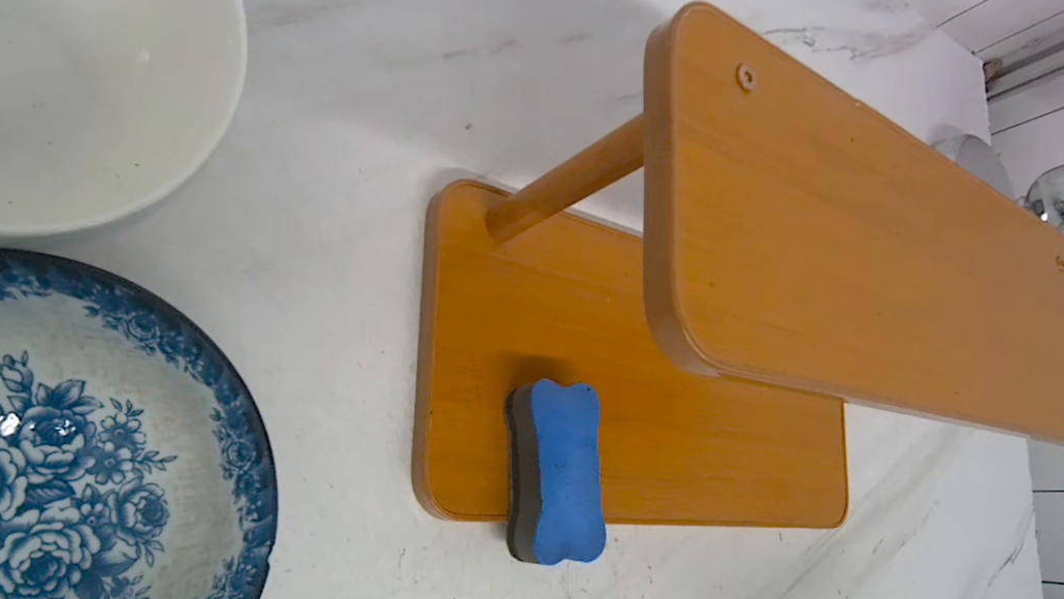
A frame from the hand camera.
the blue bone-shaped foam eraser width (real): 4 centimetres.
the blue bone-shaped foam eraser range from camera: 28 centimetres.
